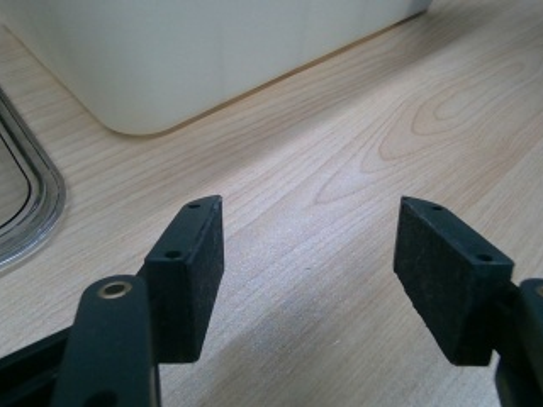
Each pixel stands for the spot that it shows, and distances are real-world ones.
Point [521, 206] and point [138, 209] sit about seventeen centimetres from each other.
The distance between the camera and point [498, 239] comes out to fifteen centimetres.
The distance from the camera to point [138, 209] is fifteen centimetres.
